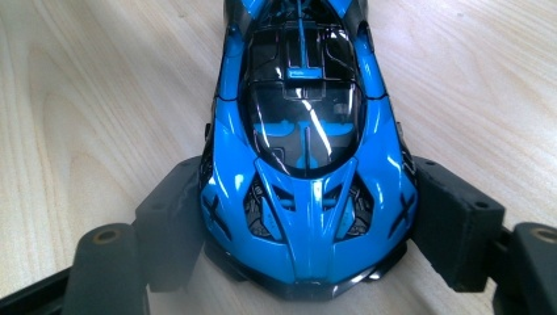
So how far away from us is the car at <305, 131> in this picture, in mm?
93 millimeters
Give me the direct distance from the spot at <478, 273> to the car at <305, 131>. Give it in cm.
5.8 centimeters
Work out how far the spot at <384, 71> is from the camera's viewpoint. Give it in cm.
14.1 centimeters
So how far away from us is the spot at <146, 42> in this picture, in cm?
15.7 centimeters
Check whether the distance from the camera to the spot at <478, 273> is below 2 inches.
no
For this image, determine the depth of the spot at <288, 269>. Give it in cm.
7.9 centimeters
